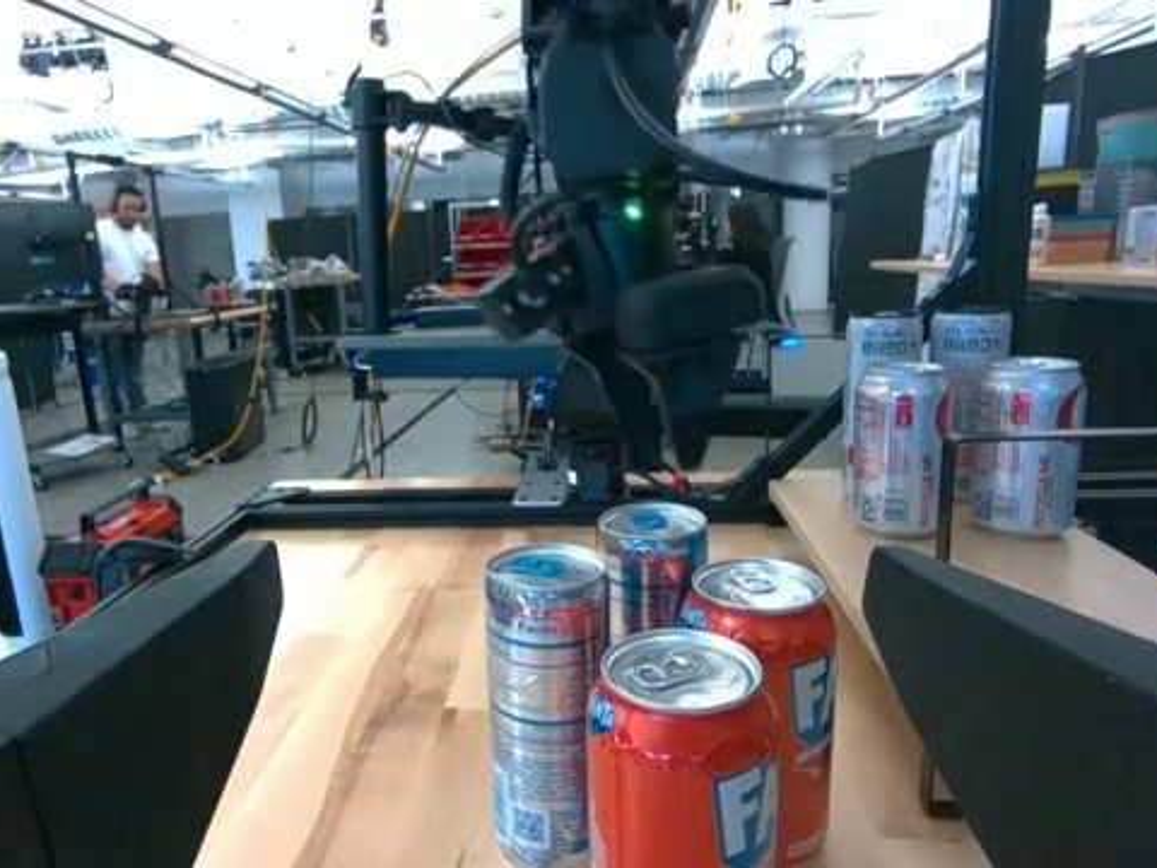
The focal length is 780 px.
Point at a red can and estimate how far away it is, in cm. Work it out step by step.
Location: (683, 724)
Opposite edges: (586, 748), (774, 748)
Span in the image = 774 - 586 = 188 px
Physical span ≈ 6.1 cm
Distance from the camera = focal length * physical span / span in the image = 780 * 6.1 / 188 = 25.3 cm
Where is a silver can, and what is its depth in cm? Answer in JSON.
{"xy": [1032, 386], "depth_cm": 53.9}
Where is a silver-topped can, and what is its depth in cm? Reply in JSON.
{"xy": [652, 534], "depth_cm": 36.4}
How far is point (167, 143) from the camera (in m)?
5.055
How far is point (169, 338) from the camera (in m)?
5.099
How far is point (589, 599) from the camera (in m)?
0.315
